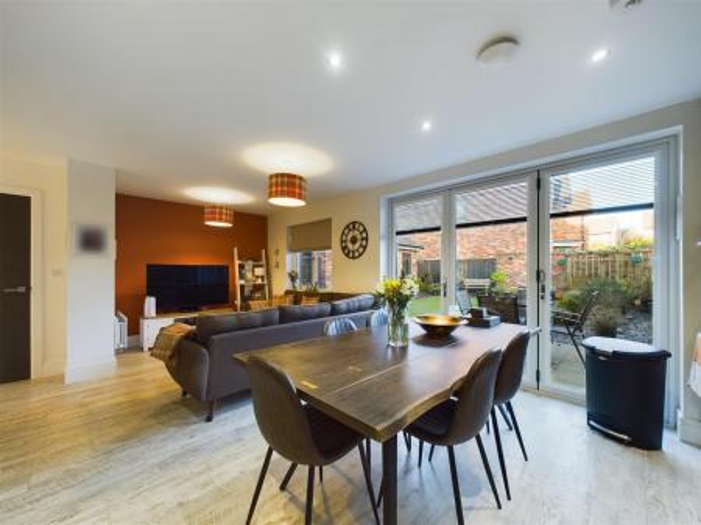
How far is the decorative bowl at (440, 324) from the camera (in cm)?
218.6
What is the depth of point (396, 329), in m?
1.941
